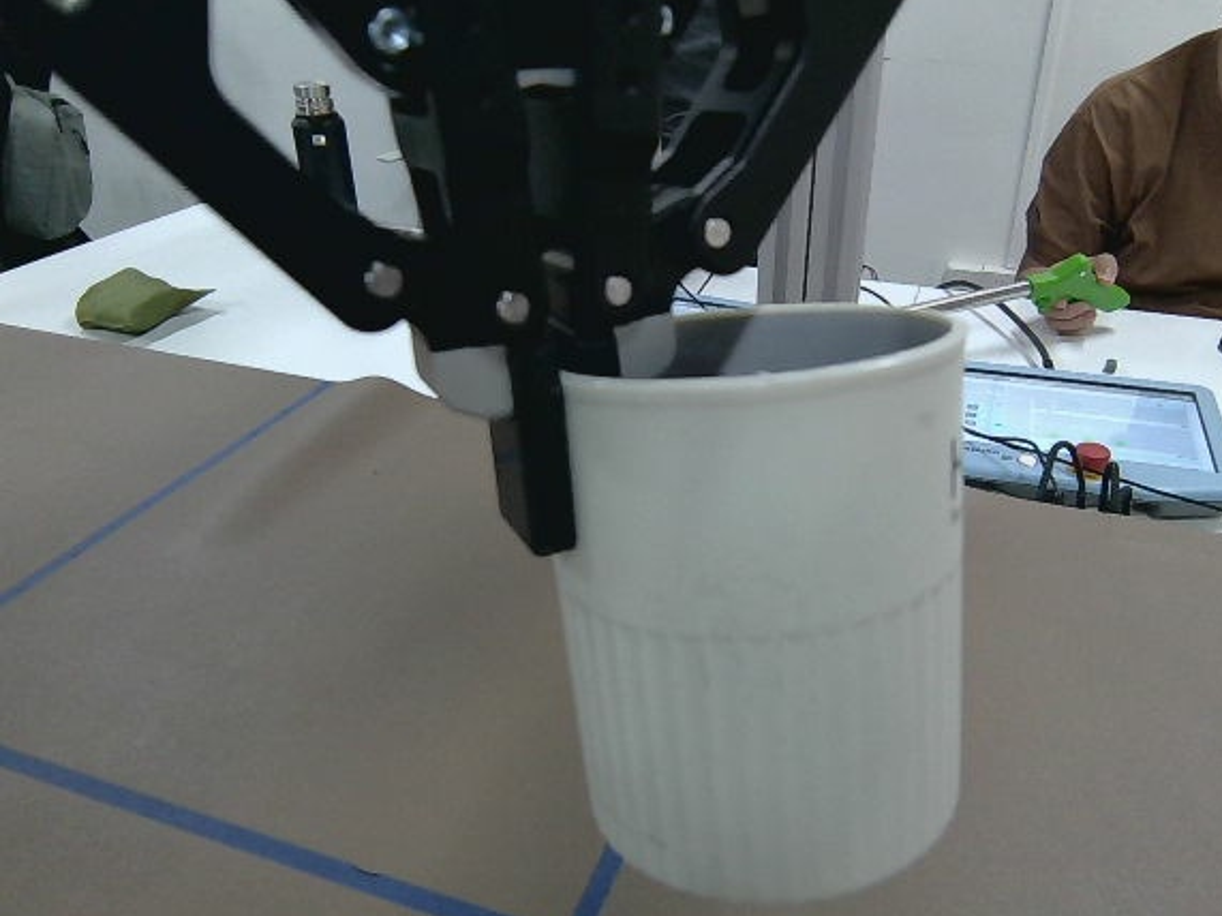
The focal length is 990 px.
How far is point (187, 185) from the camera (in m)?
0.135
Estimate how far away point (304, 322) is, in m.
1.204
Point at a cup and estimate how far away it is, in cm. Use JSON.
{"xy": [758, 583], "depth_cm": 16.8}
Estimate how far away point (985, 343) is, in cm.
113.5
